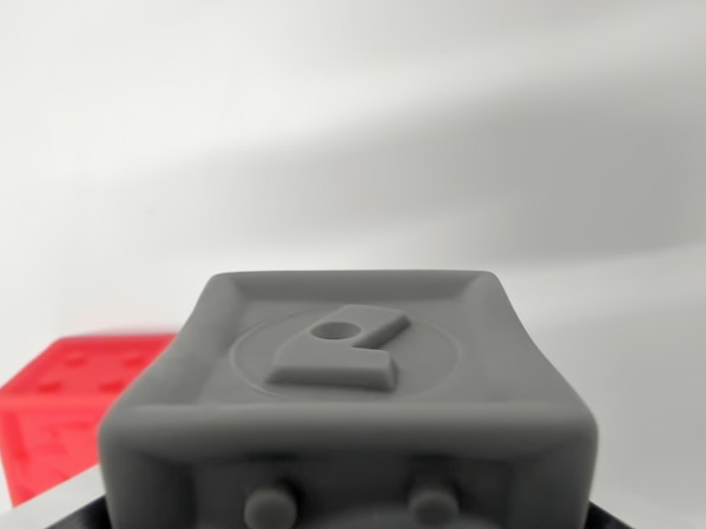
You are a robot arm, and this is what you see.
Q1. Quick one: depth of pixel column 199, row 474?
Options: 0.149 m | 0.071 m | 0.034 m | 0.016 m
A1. 0.071 m

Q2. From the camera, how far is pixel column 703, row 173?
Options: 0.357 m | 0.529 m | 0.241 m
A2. 0.241 m

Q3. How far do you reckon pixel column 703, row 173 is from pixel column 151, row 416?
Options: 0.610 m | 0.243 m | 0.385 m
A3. 0.243 m

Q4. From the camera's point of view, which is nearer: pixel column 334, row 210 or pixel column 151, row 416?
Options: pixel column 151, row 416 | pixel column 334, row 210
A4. pixel column 151, row 416

